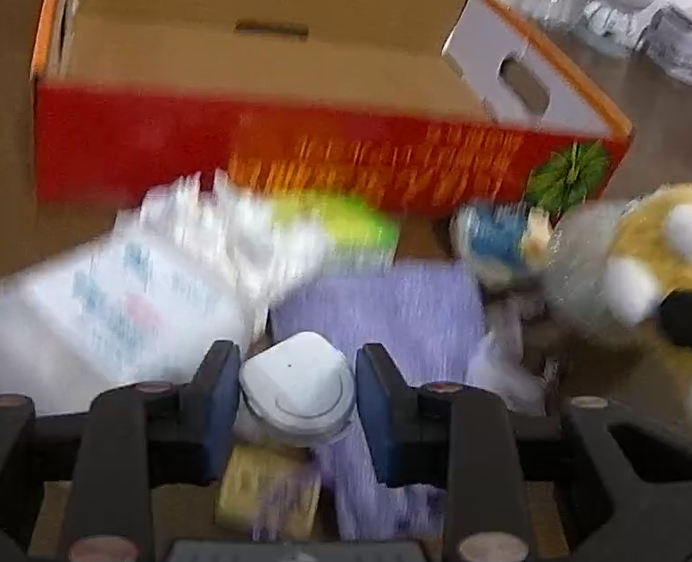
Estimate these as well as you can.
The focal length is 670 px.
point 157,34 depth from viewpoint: 17.5 in.
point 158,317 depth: 8.4 in.
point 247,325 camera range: 9.4 in.
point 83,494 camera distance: 2.8 in.
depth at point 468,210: 14.1 in.
